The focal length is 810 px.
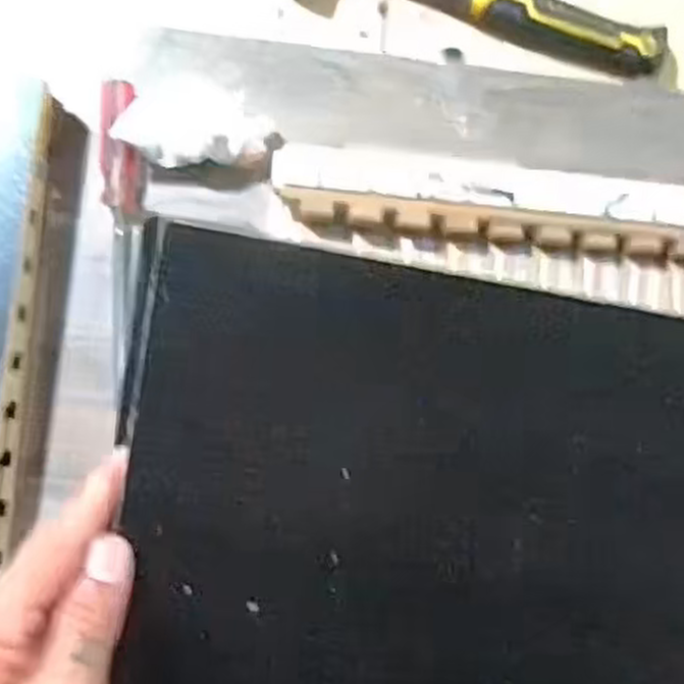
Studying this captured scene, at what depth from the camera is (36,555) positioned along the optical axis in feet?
0.930

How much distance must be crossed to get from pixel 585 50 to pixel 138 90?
12.50 inches

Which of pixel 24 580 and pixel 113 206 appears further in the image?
pixel 113 206

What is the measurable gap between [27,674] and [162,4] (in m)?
0.486

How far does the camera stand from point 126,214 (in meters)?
0.555

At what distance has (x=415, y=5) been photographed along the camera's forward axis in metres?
0.592

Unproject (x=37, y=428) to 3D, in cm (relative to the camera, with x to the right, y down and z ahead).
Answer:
(-20.5, 5.8, 54.7)

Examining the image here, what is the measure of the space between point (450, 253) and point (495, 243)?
3.2 cm

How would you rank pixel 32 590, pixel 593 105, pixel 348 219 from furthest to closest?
pixel 593 105
pixel 348 219
pixel 32 590

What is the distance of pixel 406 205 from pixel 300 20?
16.9 cm

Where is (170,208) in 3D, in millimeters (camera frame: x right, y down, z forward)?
(-117, -91, 559)

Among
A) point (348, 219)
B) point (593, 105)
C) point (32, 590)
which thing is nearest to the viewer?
point (32, 590)

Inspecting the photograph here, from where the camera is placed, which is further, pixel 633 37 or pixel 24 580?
pixel 633 37

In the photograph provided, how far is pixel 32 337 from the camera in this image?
0.543 m

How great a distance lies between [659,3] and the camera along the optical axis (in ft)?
2.035

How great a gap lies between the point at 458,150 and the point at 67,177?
0.900 feet

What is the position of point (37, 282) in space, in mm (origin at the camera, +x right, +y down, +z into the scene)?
(-202, -39, 542)

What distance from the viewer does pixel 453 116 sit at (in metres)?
0.586

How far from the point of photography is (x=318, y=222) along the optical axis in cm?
54.0

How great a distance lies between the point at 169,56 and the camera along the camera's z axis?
22.27 inches

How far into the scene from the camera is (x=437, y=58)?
1.963ft

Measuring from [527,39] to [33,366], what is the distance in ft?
1.365

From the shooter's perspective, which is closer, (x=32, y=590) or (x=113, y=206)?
(x=32, y=590)
